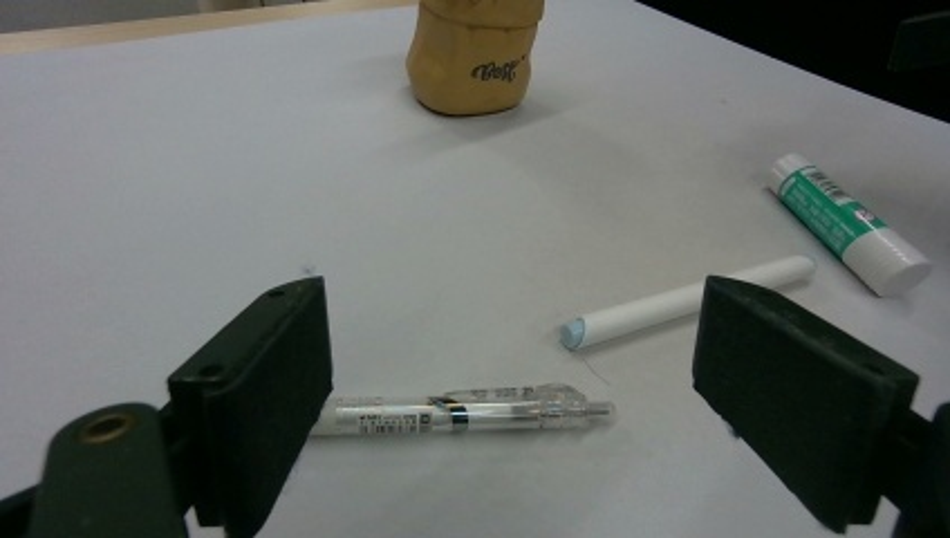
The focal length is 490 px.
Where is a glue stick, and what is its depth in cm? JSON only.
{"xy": [888, 263], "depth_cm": 23.7}
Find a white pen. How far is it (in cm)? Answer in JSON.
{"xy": [552, 406], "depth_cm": 17.0}
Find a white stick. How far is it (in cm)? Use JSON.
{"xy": [621, 319], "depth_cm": 20.0}
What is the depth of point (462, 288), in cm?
21.6
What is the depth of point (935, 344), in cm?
22.8
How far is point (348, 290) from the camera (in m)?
0.206
